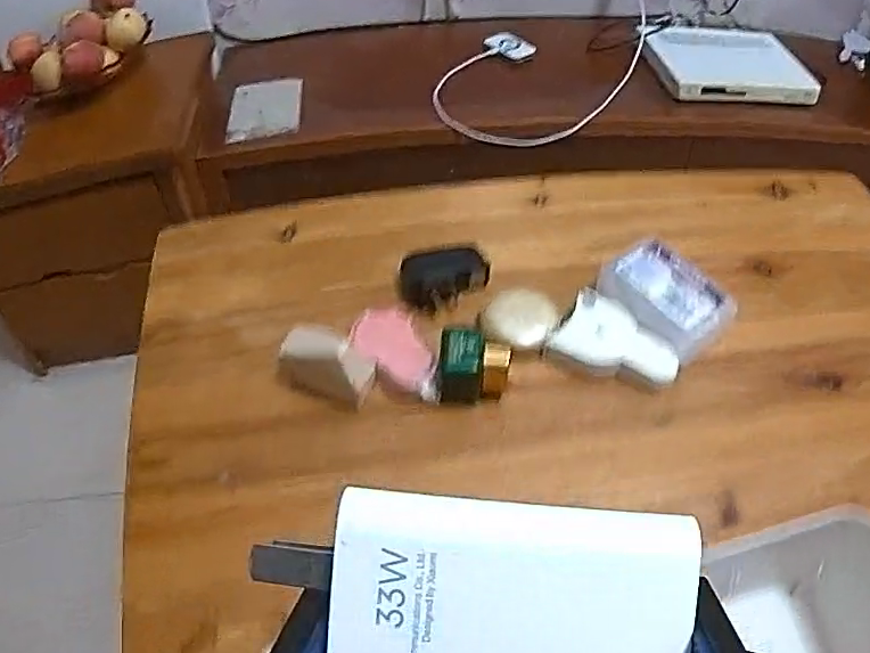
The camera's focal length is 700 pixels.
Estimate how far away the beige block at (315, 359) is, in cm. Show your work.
Physical span ≈ 6.2 cm
Edge pixels: (280, 345), (374, 383)
Span in pixels = √((374 - 280)² + (383 - 345)²) = 101 px
Distance from the camera = focal length × physical span / span in pixels = 700 × 6.2 / 101 = 43.0 cm
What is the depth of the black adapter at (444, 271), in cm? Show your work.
Physical span ≈ 6.5 cm
Edge pixels: (398, 296), (482, 251)
Span in pixels = √((482 - 398)² + (296 - 251)²) = 95 px
Distance from the camera = focal length × physical span / span in pixels = 700 × 6.5 / 95 = 47.9 cm
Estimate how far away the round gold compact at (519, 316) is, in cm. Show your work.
Physical span ≈ 4.6 cm
Edge pixels: (490, 302), (552, 333)
Span in pixels = √((552 - 490)² + (333 - 302)²) = 69 px
Distance from the camera = focal length × physical span / span in pixels = 700 × 4.6 / 69 = 46.7 cm
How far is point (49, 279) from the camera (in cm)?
98.4
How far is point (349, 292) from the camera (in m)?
0.477
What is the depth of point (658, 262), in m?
0.465
